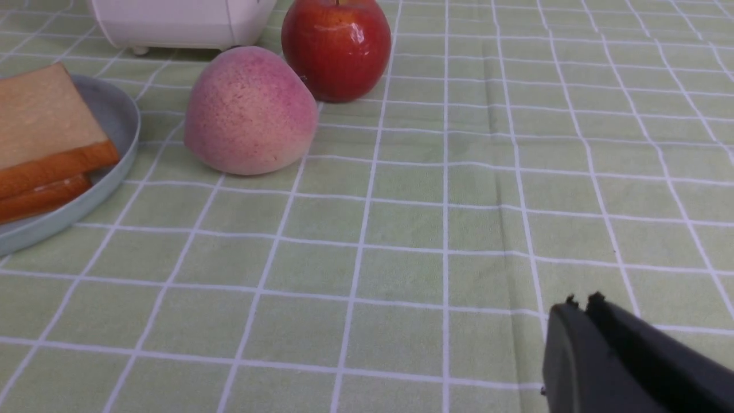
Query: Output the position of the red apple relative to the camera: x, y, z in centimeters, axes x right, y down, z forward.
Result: (-2.9, -12.4, 35.5)
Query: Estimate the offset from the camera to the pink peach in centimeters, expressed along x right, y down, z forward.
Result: (-7.1, -5.3, 29.2)
